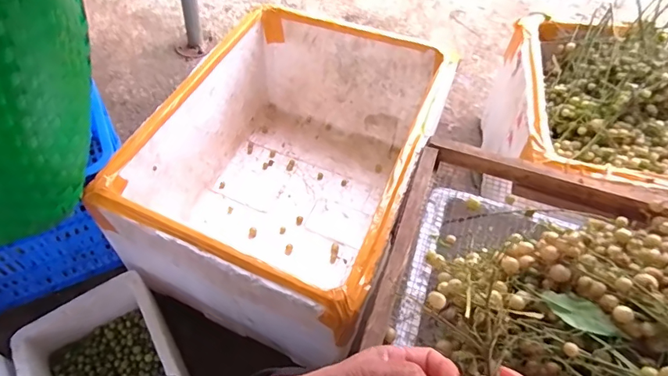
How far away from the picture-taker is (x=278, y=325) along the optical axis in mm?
698

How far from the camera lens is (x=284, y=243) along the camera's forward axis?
89.8cm

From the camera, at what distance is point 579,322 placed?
457 mm

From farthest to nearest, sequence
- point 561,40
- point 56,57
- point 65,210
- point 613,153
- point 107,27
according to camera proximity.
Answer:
point 107,27 → point 561,40 → point 613,153 → point 65,210 → point 56,57

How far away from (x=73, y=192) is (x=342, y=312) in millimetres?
404

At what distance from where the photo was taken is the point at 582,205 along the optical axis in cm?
68.1

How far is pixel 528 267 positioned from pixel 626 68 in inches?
21.79

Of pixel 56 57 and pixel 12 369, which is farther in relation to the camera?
pixel 12 369

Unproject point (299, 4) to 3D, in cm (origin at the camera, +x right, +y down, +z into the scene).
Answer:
(-11.7, -59.8, 143.1)

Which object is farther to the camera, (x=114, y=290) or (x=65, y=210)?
(x=114, y=290)

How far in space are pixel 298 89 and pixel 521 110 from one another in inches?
19.10

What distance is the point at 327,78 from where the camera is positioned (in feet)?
3.330

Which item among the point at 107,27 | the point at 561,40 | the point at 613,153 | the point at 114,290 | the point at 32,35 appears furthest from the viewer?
the point at 107,27

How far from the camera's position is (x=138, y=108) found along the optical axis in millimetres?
1116

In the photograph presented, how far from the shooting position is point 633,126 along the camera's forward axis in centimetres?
85.1

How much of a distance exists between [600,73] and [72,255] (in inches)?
41.60

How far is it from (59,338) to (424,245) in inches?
23.40

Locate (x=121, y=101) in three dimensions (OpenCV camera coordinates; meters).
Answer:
(-0.558, -0.226, 1.099)

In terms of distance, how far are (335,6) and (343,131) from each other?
56.2cm

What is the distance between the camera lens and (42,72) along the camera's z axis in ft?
1.524

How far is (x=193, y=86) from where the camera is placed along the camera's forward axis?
2.515ft

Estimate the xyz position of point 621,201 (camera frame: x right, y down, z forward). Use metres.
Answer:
(0.382, 0.018, 0.655)

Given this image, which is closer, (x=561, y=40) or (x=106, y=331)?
(x=106, y=331)
